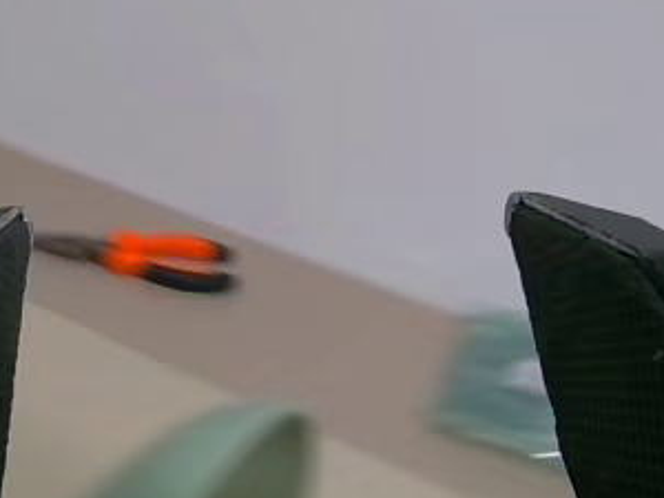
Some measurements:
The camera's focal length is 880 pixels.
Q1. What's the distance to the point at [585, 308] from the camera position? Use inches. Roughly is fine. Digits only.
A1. 3

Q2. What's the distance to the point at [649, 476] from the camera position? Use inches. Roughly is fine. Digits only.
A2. 3

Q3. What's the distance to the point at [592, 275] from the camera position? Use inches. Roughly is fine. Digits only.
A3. 3

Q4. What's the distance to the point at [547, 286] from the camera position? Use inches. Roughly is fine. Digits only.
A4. 4

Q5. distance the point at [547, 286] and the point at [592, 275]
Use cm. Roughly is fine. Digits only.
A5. 1

